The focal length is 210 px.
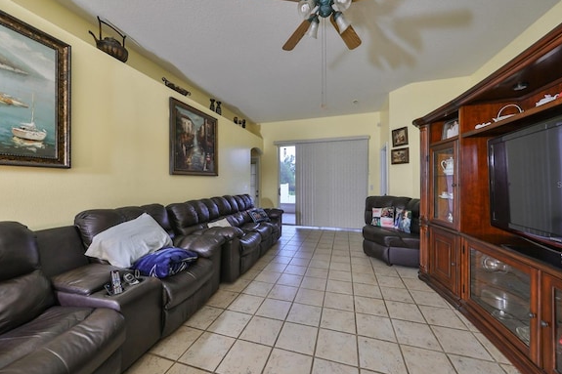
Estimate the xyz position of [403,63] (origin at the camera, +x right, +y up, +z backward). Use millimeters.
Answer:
(1788, 1805, -3109)

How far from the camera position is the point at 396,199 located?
12.4ft

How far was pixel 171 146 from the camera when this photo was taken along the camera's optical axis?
120 inches

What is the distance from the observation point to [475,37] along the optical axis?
2521 millimetres

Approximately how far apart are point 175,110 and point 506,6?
12.9 feet

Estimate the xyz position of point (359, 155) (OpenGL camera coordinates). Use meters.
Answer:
(2.00, 0.80, -5.46)

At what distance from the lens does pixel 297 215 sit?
5.95 meters

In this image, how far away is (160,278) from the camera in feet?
5.55

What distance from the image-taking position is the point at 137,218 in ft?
7.15

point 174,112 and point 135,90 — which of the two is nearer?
point 135,90

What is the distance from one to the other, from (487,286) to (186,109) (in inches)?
163

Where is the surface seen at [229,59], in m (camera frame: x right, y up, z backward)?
(-0.72, 1.78, -2.93)

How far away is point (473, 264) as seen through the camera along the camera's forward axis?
1.99 meters

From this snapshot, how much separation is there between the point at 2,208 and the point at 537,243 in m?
3.99

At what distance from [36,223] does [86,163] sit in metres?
0.62

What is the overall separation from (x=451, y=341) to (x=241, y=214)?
3.21 m

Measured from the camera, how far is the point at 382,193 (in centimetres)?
501

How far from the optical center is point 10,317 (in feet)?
3.74

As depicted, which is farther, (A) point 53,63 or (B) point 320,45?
(B) point 320,45

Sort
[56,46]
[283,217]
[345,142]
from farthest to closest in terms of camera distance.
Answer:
[283,217]
[345,142]
[56,46]

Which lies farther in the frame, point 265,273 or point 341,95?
point 341,95

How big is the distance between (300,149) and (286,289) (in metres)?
4.10

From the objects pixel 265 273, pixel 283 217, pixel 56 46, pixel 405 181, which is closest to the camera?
pixel 56 46
